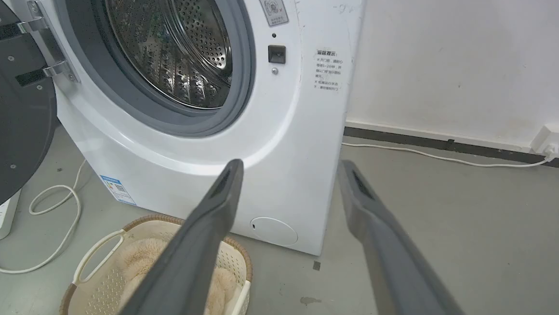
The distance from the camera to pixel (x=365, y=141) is 93.5cm.
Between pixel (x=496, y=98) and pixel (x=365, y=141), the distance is 42.8cm.
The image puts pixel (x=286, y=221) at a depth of 50.2cm.
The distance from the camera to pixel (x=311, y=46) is 26.1cm.
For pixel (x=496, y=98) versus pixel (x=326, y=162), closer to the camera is pixel (x=326, y=162).
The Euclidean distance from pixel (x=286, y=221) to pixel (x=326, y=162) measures 19.8cm.
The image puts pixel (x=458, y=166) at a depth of 80.6cm.
